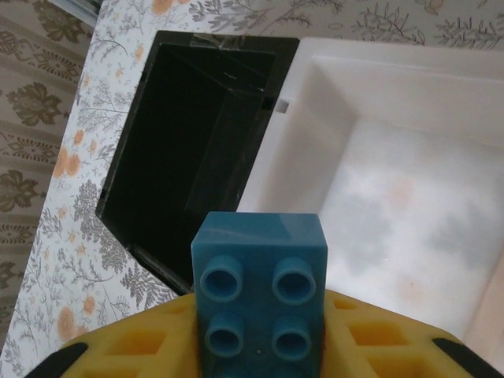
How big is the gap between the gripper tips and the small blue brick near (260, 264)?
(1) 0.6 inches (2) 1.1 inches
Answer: 2
